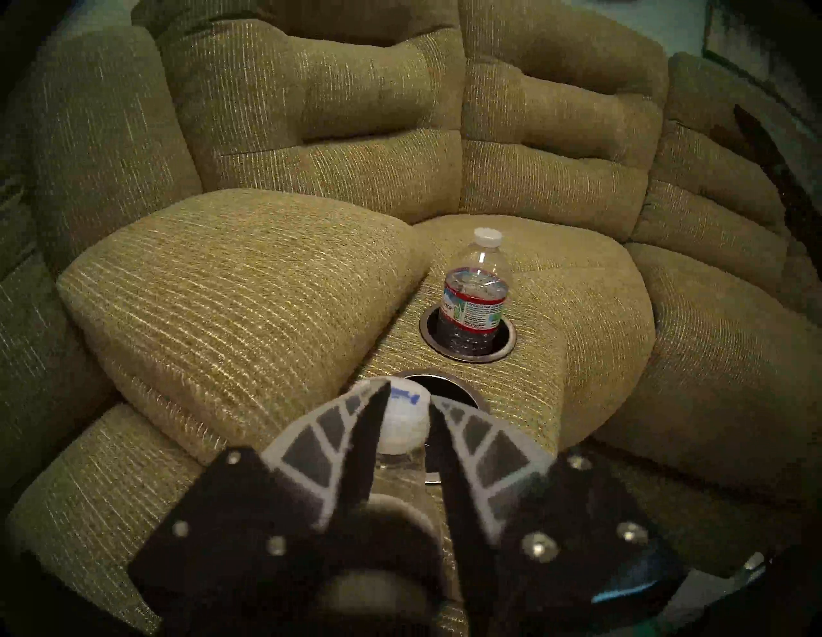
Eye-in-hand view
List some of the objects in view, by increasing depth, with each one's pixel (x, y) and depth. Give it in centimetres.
1. metal cup holder: [438, 383], 29.4 cm
2. beige fabric sofa: [221, 219], 31.9 cm
3. metal cup holder: [504, 342], 33.9 cm

